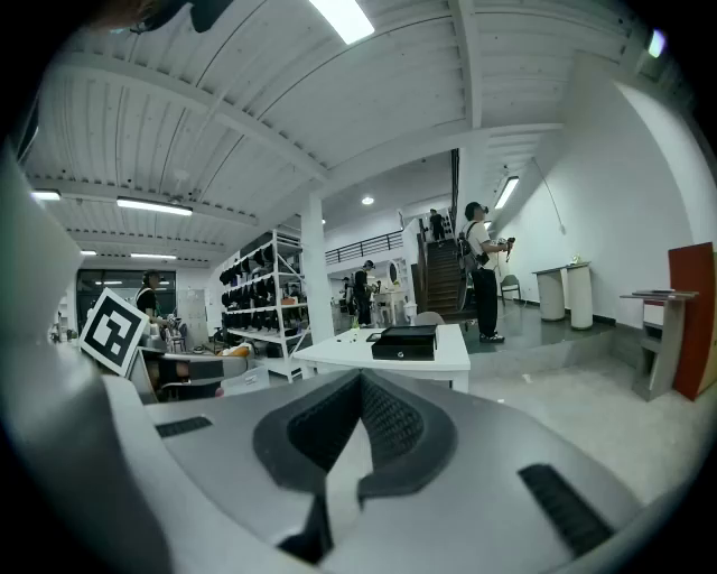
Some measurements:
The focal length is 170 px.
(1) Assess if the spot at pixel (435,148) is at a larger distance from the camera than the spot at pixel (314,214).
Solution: no
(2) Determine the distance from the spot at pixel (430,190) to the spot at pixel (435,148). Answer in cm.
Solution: 601
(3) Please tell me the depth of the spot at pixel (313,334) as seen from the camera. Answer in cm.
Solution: 233
